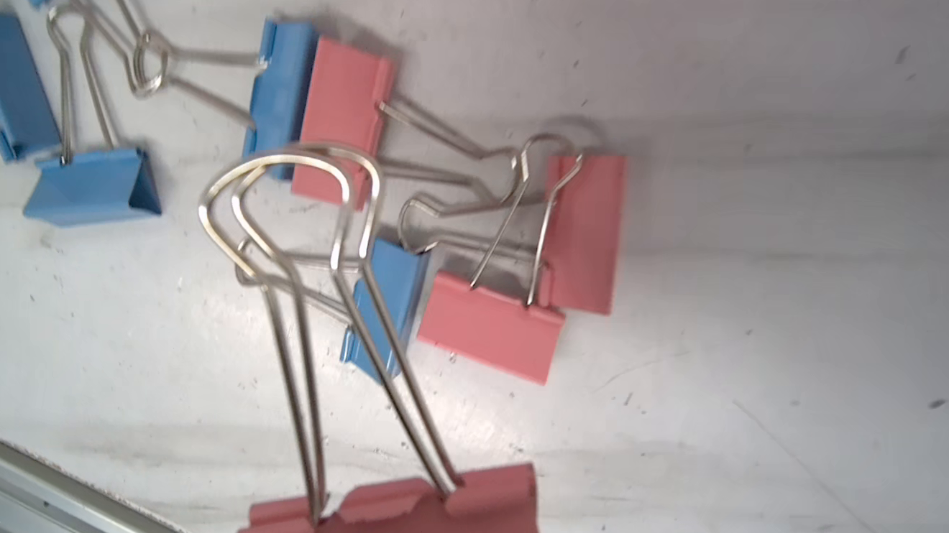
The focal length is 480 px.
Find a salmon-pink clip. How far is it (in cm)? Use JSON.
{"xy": [581, 234], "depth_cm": 16.0}
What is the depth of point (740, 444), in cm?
17.7
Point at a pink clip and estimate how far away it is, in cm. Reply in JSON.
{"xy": [351, 75], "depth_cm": 15.8}
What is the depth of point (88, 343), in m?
0.218
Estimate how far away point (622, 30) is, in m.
0.154
